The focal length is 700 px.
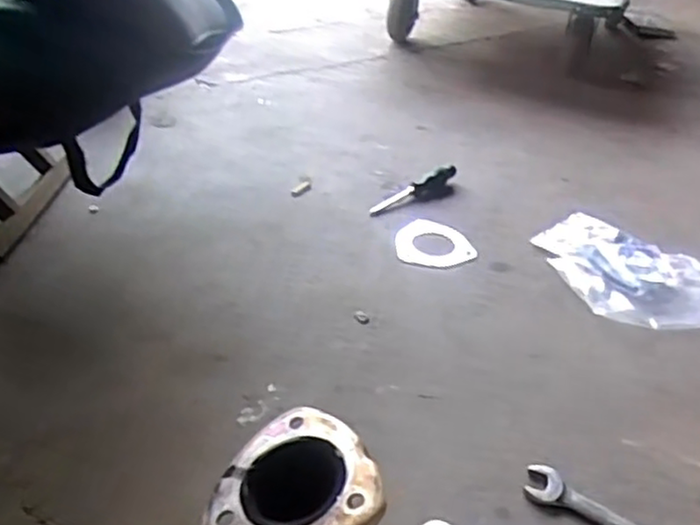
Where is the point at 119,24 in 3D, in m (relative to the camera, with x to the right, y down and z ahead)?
(-0.236, -0.245, 0.718)

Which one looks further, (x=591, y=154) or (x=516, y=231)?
(x=591, y=154)

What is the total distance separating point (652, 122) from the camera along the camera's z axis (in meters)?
1.455

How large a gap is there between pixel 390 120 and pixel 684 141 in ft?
1.905

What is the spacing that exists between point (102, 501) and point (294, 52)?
1.279 meters

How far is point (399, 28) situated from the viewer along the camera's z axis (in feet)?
5.912

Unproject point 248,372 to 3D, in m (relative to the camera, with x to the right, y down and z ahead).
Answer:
(-0.112, 0.122, 0.771)

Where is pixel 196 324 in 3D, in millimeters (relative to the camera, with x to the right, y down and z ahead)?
(-184, 74, 839)

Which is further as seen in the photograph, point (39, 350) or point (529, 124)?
point (529, 124)

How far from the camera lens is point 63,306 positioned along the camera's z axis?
845mm

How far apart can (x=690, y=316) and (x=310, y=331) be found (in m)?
0.485

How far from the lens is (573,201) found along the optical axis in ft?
3.749

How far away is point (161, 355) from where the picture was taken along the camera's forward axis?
789 mm

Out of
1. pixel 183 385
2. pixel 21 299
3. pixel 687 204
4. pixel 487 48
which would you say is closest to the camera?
pixel 183 385

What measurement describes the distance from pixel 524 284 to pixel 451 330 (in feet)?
0.496

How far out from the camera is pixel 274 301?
88.3cm

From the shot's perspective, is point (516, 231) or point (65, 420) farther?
point (516, 231)

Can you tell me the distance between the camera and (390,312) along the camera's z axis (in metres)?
0.866

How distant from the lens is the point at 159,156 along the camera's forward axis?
3.848 feet

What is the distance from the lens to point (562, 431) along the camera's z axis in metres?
0.730

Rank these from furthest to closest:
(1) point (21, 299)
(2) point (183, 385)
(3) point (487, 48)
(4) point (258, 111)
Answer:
(3) point (487, 48) > (4) point (258, 111) > (1) point (21, 299) > (2) point (183, 385)

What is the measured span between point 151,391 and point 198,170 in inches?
19.82

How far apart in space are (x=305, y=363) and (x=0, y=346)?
34.0cm
